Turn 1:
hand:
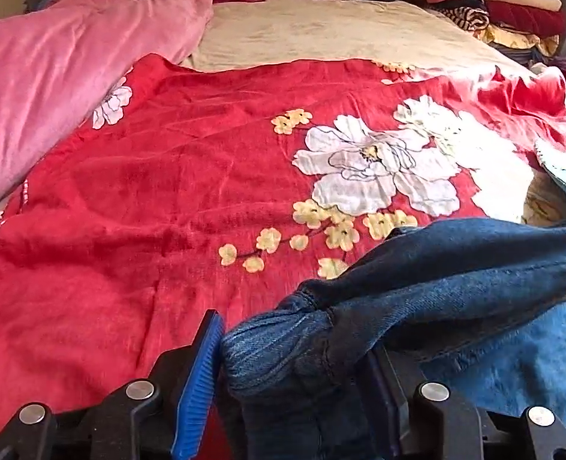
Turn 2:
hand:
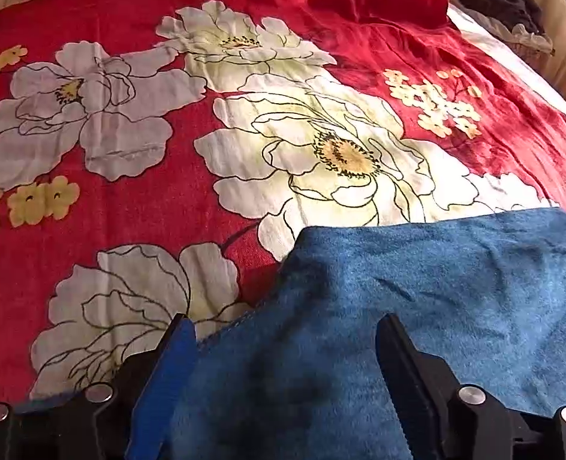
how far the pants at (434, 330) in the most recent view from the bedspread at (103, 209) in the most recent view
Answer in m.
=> 0.167 m
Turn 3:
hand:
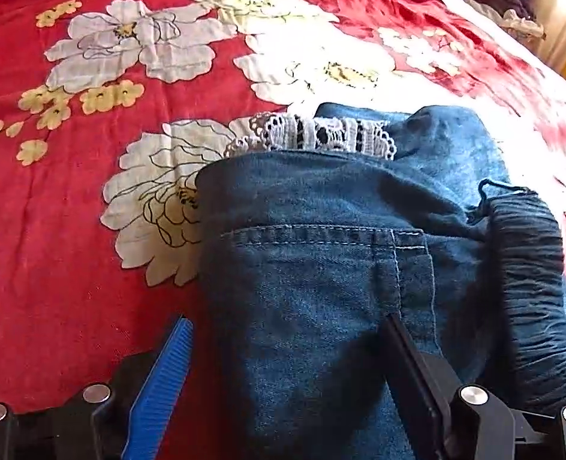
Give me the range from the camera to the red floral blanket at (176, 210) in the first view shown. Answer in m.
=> 0.299 m
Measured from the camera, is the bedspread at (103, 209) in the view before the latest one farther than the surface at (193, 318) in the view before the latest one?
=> Yes
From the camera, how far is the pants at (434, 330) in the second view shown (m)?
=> 0.148 m
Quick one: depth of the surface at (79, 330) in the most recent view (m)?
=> 0.133 m
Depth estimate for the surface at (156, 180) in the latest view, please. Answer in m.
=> 0.184 m
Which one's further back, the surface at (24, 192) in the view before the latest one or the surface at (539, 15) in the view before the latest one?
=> The surface at (539, 15) in the view before the latest one
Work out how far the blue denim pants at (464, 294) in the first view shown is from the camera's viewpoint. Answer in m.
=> 0.101 m
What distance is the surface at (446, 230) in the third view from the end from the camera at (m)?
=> 0.114 m
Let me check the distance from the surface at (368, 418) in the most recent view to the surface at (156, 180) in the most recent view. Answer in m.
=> 0.150 m
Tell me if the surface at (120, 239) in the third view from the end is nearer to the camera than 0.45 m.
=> Yes
